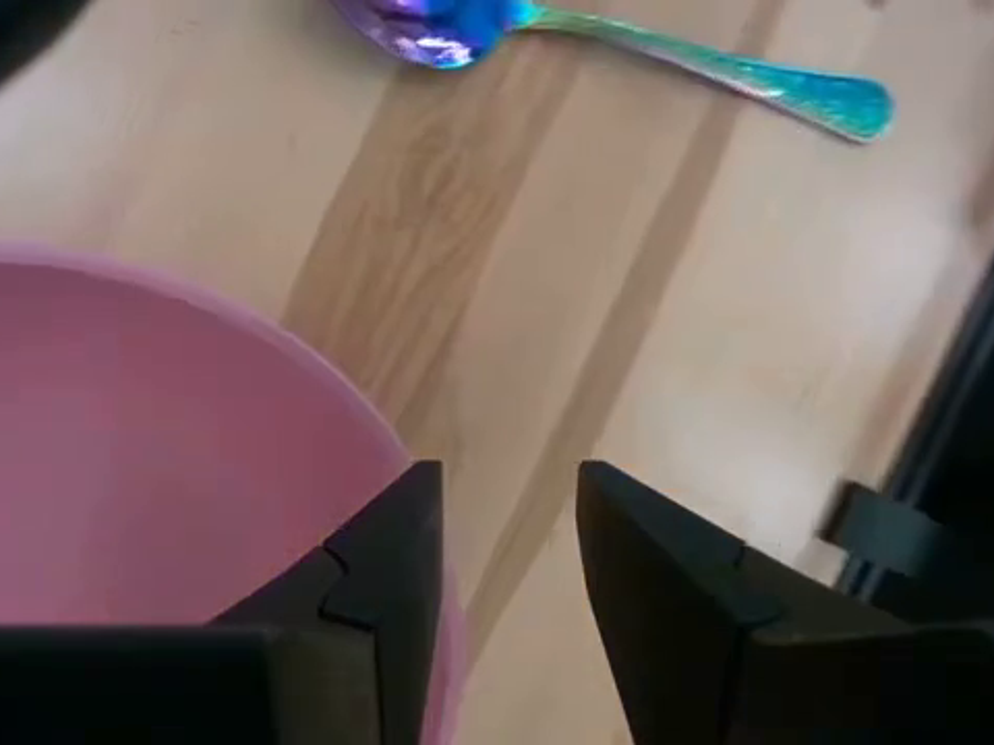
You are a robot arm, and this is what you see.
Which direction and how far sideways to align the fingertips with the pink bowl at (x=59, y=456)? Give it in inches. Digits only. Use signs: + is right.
-4.3
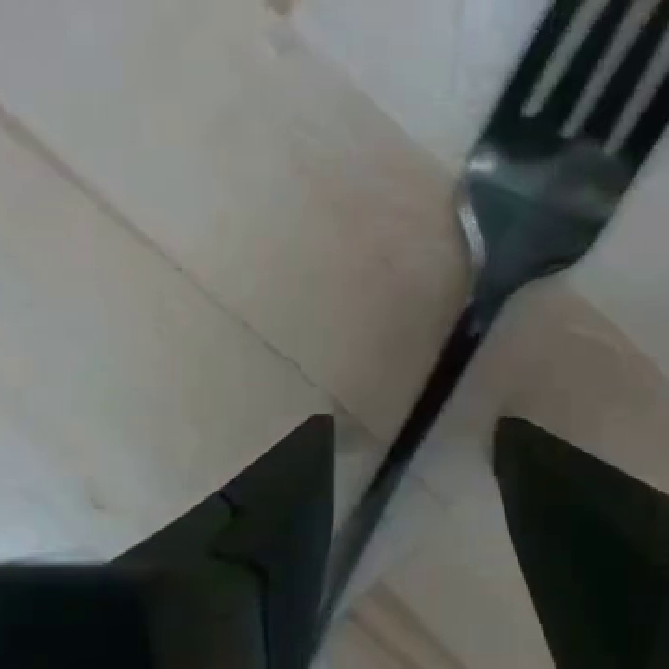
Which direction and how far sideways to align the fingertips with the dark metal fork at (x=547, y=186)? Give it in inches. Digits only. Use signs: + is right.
0.8
